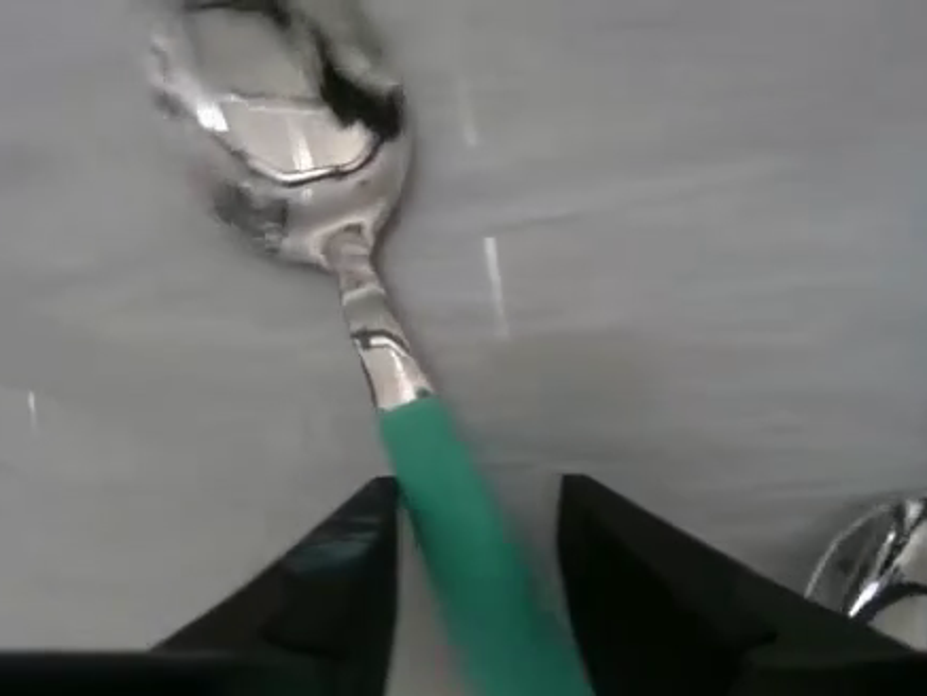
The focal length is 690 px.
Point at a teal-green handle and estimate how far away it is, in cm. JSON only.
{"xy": [508, 633], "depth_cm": 9.5}
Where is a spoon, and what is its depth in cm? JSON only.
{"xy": [276, 85], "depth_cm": 10.9}
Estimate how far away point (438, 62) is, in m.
0.105
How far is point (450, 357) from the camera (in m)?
0.100
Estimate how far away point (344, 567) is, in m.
0.072
